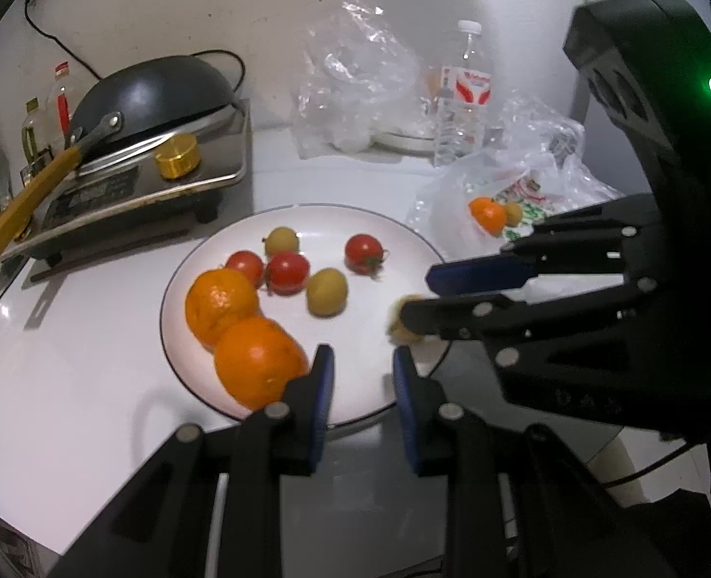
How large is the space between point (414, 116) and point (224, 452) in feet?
1.47

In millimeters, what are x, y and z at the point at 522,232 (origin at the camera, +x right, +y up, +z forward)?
(181, 61, 282)

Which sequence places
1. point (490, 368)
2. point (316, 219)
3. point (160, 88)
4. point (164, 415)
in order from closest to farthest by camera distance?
point (164, 415) → point (490, 368) → point (316, 219) → point (160, 88)

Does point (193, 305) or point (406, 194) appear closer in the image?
point (193, 305)

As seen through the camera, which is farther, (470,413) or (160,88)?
(160,88)

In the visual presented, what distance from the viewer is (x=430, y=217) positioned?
0.26 meters

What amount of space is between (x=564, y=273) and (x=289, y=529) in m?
0.17

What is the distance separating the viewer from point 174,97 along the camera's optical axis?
265 millimetres

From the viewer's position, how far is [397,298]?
7.65 inches

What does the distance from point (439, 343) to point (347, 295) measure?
7.4cm

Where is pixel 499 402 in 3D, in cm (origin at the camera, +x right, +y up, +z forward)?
(8.1, -6.5, 14.7)

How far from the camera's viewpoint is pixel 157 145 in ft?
0.77

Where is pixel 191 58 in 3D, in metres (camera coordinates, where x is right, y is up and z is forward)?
(-0.256, 0.352, 0.302)

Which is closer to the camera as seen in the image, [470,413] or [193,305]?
[470,413]

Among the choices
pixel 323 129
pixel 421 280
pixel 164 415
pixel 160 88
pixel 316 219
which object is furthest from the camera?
pixel 323 129

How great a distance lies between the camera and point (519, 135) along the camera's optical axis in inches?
11.81

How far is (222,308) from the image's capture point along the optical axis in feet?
0.45

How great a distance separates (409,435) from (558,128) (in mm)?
412

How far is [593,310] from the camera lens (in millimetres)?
68

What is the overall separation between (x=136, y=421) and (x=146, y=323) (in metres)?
0.08

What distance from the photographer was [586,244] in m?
0.10

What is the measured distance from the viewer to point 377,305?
0.623 ft

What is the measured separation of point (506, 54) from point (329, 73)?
599 mm
